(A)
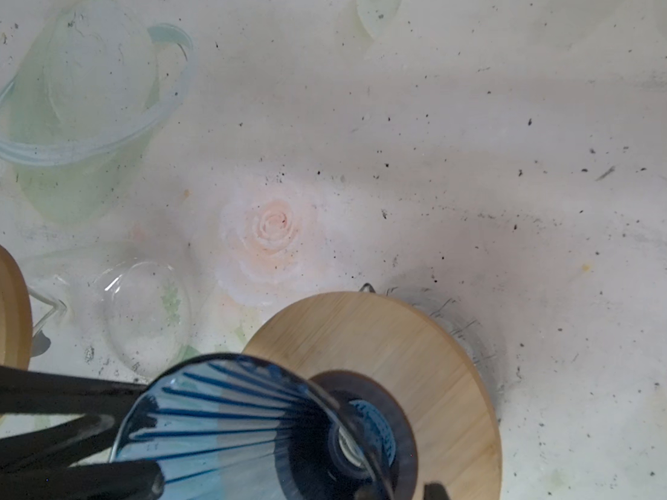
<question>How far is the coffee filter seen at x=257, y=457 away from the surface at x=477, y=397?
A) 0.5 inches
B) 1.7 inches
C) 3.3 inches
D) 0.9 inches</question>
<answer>C)</answer>
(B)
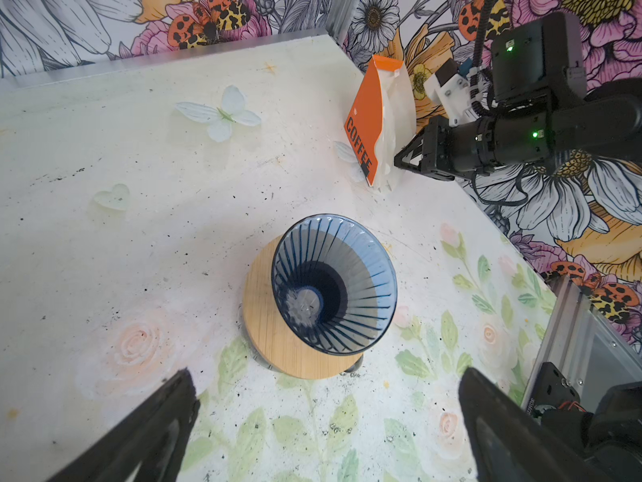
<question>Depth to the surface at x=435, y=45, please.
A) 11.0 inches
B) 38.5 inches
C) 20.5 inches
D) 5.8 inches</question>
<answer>C)</answer>
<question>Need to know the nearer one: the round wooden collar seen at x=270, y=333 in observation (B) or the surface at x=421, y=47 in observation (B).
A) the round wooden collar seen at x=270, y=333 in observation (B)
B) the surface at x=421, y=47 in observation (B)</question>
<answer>A)</answer>
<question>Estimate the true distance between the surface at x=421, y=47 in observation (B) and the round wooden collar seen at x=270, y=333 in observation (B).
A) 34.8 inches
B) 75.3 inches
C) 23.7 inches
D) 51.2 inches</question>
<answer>C)</answer>
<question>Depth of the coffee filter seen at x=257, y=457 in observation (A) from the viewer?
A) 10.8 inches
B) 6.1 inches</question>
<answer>B)</answer>
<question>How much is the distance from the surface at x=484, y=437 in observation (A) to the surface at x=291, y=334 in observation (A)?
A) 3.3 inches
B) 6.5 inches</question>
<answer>A)</answer>
